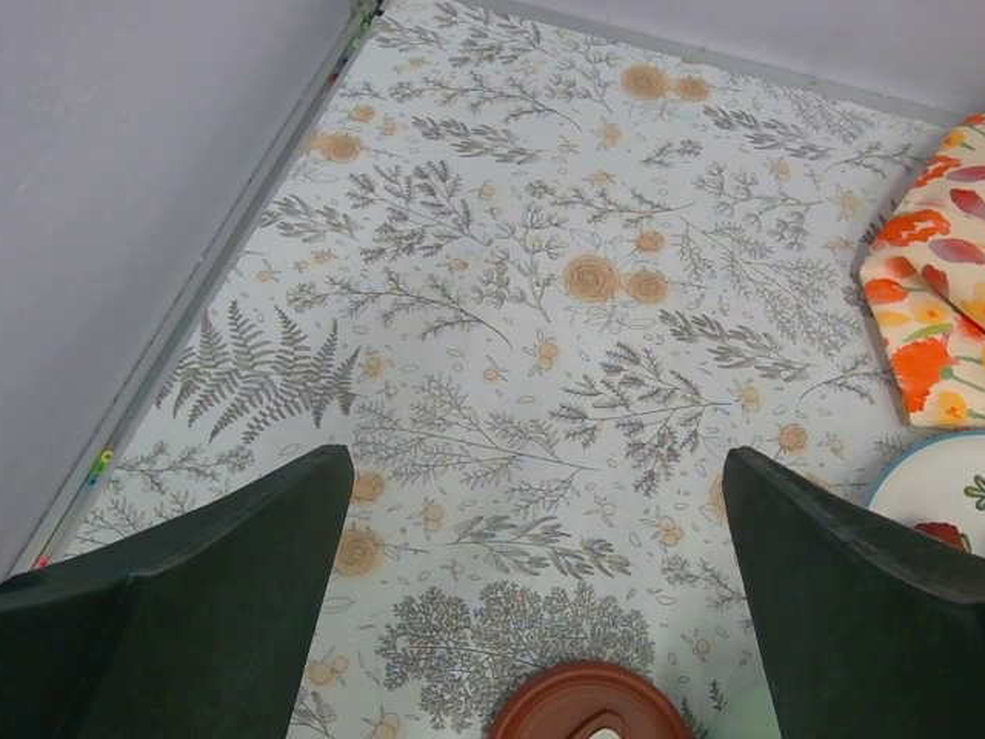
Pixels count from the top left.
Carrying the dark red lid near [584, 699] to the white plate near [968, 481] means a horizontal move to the right in the frame.
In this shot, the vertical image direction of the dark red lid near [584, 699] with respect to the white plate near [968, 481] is down.
